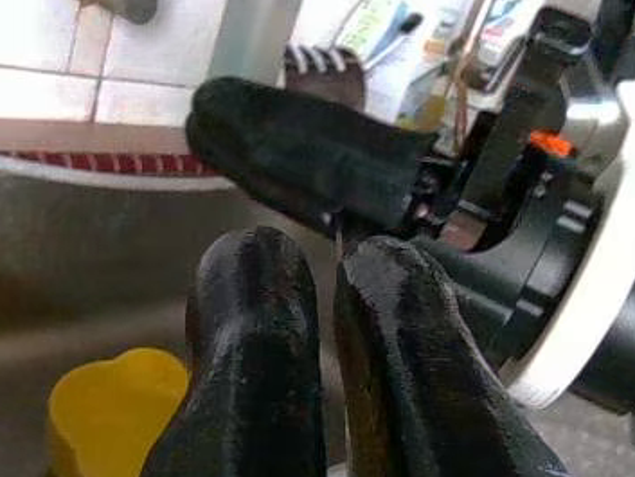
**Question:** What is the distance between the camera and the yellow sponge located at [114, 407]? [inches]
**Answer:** 17.5 in.

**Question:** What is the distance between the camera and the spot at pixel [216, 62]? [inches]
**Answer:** 23.9 in.

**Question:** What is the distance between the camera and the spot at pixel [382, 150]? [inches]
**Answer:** 7.2 in.

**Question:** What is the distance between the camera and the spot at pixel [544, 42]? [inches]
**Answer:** 6.2 in.

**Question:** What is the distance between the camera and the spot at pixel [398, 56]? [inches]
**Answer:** 27.7 in.

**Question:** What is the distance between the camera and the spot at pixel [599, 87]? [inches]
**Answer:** 8.1 in.

